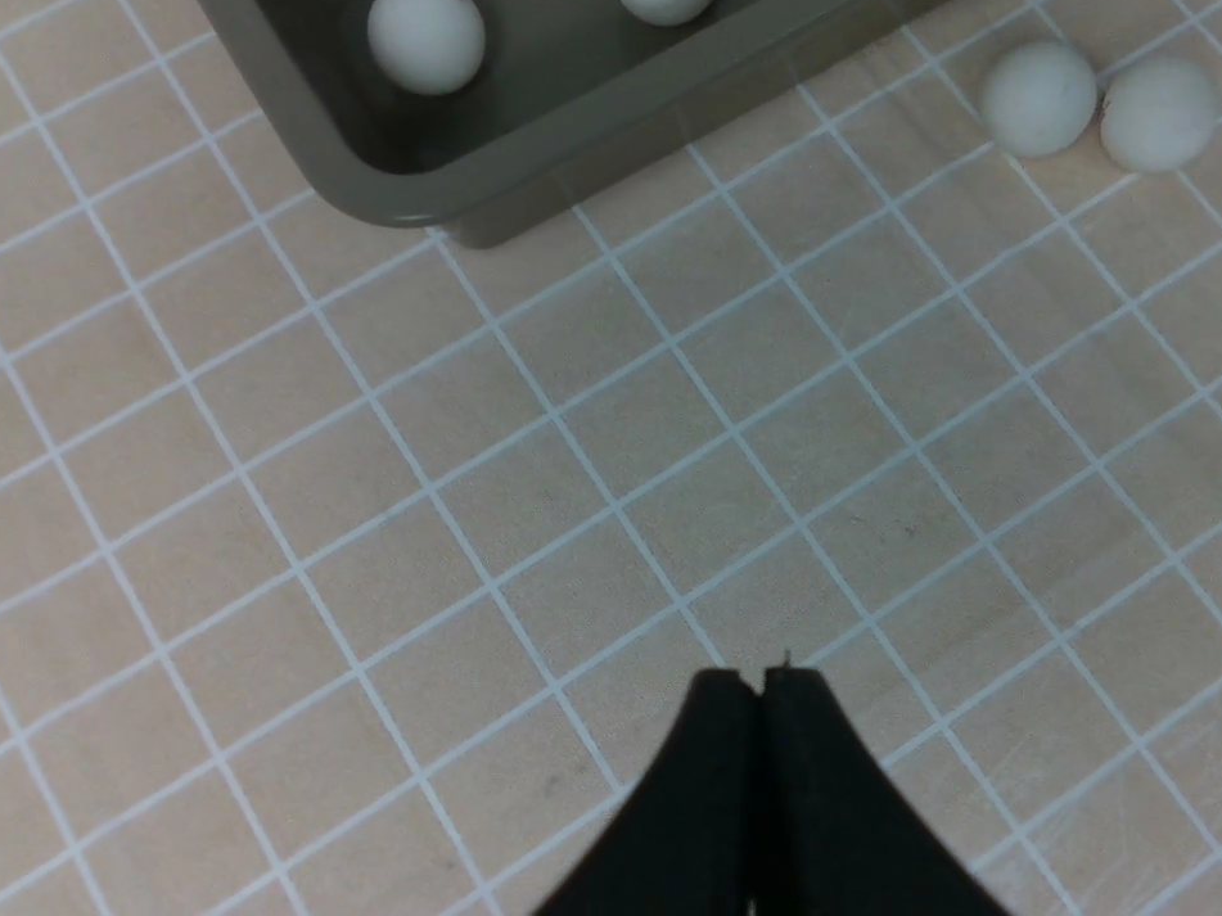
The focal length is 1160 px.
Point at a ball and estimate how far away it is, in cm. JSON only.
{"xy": [427, 37], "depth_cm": 39.4}
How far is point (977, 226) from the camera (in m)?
0.419
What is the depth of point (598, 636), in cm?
37.2
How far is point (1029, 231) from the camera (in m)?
0.419
